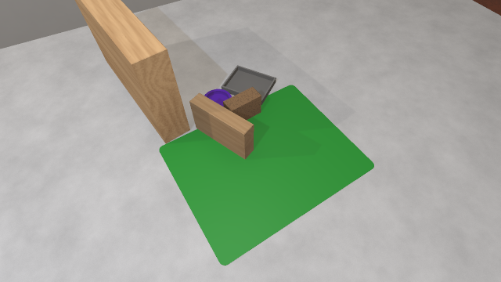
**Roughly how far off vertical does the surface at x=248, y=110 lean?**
around 0°

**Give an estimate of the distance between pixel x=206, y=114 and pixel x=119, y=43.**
around 14.1 cm

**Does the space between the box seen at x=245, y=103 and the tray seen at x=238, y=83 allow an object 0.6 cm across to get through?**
no

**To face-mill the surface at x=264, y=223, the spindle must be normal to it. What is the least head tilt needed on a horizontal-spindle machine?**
around 90°

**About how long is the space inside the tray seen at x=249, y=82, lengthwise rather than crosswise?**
around 7.5 cm

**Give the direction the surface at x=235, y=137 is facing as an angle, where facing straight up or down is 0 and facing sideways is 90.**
around 90°

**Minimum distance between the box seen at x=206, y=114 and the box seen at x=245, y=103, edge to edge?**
around 1.5 cm

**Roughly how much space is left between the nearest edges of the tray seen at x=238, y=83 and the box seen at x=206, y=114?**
around 7.2 cm

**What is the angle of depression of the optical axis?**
around 55°

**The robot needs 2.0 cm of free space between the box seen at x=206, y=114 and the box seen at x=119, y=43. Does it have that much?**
no

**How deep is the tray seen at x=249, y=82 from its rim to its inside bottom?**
around 0.9 cm

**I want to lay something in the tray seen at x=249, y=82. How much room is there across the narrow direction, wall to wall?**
around 5.8 cm

